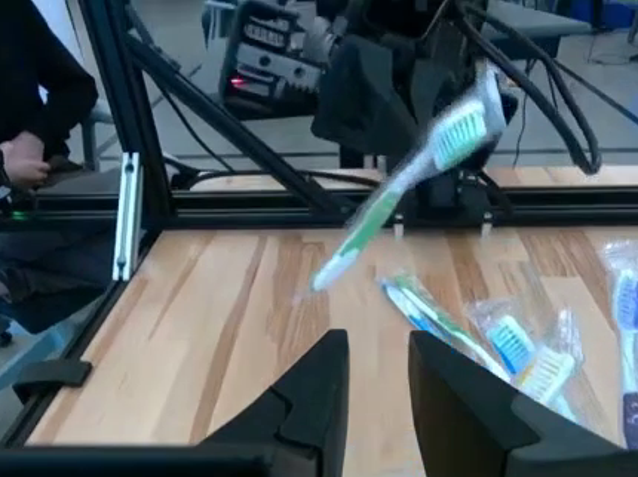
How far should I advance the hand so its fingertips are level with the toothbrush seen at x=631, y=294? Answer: roughly 123 mm
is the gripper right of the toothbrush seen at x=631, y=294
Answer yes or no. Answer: no
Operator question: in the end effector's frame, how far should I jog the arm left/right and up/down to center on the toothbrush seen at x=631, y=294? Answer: 139 mm to the right; 41 mm down
